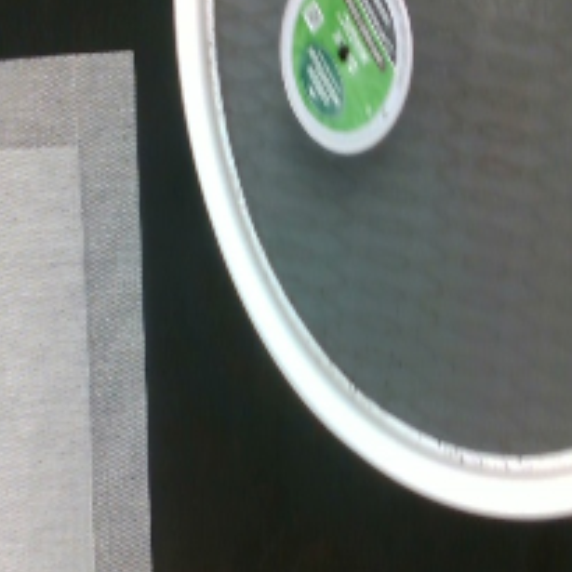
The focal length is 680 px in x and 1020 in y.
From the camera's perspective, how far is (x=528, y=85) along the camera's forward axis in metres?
0.307

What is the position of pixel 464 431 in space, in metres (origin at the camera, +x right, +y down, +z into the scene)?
(0.082, 0.045, 0.316)

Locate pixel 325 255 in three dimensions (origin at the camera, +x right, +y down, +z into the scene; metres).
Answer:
(0.018, -0.009, 0.315)

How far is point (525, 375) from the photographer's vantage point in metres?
0.314

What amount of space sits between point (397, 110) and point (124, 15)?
0.287 meters

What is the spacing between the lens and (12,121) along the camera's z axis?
500 mm

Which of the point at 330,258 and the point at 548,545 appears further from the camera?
the point at 548,545

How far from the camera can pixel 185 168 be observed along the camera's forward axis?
492 mm

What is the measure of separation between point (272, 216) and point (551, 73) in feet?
0.432

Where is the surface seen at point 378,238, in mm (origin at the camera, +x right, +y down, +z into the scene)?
(42, -15, 314)

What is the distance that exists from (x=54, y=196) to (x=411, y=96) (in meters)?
0.293

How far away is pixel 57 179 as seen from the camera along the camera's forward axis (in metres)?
0.499

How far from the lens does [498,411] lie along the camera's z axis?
315 millimetres

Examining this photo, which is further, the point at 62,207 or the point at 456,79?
the point at 62,207

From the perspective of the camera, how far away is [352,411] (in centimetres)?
31.2

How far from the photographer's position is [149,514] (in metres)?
0.503

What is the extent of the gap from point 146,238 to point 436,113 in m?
0.253

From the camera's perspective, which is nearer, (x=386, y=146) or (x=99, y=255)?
(x=386, y=146)

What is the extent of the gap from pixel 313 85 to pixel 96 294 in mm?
280

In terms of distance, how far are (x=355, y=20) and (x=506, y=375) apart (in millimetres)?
130

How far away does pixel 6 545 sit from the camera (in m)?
0.510
